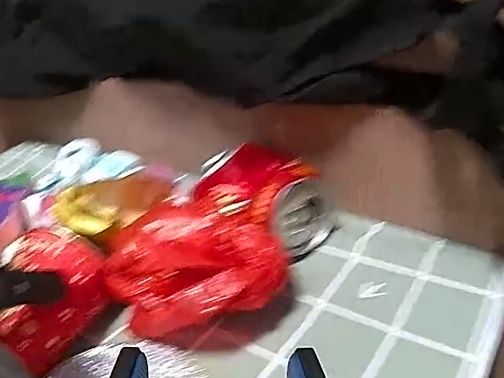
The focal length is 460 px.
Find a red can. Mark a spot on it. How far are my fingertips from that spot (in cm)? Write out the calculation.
Where the fingertips would meet: at (219, 366), depth ≈ 12.9 cm
Red can: at (253, 179), depth ≈ 31.7 cm
Forward = object depth − fingertip depth = 31.7 − 12.9 = 18.8 cm
Right of the fingertips ≈ 2.6 cm
Down from the fingertips ≈ -8.0 cm
Distance = √(forward² + right² + down²) = √(18.8² + 2.6² + (-8.0)²) = 20.6 cm
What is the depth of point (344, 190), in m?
0.338
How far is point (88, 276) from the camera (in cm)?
26.3
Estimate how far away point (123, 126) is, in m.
0.473
